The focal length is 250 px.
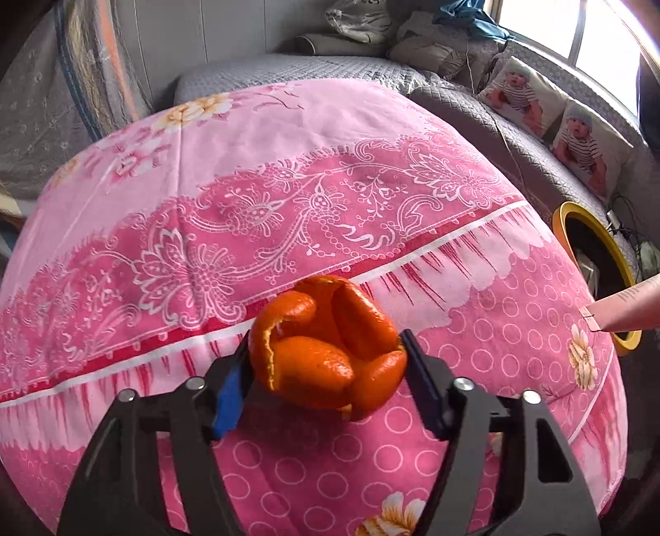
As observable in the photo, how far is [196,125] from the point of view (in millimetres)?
254

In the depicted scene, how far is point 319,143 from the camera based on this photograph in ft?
0.739

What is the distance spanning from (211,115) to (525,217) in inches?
15.12

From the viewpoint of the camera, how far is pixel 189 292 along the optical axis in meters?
0.137

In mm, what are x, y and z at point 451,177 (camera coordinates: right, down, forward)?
(112, -83, 204)

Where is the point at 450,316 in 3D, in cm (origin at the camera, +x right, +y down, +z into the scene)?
(7.1, 2.9, 13.5)

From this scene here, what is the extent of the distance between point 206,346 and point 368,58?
1708mm

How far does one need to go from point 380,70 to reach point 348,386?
4.392 ft

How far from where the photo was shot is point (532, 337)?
0.122 metres

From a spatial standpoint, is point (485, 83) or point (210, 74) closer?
point (210, 74)

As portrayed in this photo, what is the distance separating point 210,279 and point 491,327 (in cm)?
17.5

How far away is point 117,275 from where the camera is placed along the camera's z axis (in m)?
0.137

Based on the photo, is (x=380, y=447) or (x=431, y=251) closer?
(x=380, y=447)

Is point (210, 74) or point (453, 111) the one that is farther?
point (210, 74)

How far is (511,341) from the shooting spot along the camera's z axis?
0.403 feet

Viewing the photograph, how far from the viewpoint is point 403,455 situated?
9.3 centimetres

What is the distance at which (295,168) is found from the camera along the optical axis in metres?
0.203

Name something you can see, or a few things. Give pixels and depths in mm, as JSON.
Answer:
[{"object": "pink flowered cloth", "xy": [289, 186], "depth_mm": 189}, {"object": "grey quilted sofa", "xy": [454, 107], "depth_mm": 741}, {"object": "orange peel", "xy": [326, 350], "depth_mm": 92}]
